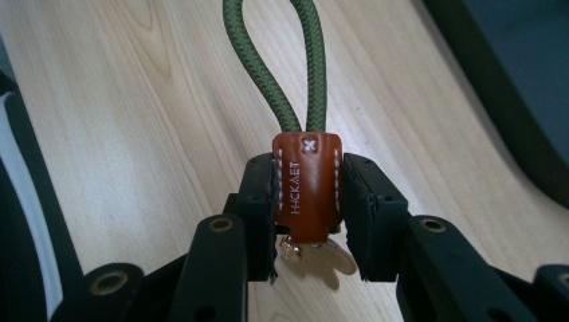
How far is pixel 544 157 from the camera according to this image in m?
0.166

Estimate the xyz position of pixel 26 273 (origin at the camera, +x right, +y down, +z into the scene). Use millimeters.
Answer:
(-163, 71, 183)

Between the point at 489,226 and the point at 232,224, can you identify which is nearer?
the point at 232,224

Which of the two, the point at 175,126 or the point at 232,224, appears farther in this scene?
the point at 175,126

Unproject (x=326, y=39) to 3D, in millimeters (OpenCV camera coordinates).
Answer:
(30, -84, 202)

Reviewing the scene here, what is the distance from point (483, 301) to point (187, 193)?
0.169 metres

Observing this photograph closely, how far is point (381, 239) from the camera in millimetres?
76

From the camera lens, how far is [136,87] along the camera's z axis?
200 mm

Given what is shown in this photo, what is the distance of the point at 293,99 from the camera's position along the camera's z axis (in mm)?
196

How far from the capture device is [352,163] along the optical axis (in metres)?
0.096

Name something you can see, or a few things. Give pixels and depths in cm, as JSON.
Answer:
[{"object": "keychain", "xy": [306, 192], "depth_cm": 9.6}]

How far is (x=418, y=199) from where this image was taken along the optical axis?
18.3 cm

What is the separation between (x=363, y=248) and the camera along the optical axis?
8.0cm

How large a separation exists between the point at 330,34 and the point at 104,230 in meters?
0.199

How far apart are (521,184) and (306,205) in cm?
16.7

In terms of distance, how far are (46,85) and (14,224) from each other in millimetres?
96

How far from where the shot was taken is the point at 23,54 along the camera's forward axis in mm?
207

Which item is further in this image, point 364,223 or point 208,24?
point 208,24
